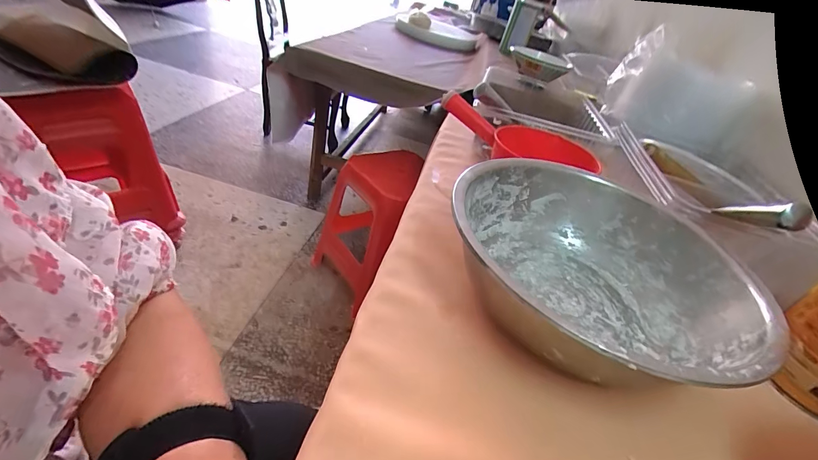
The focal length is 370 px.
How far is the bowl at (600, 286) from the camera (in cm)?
43.9
